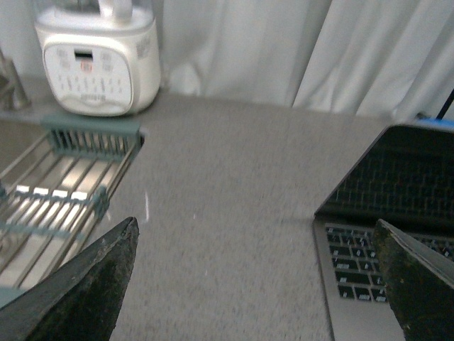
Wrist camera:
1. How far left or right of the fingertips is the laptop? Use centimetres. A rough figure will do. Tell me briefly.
Probably 18 cm right.
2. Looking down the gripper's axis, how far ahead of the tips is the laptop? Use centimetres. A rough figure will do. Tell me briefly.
18 cm forward.
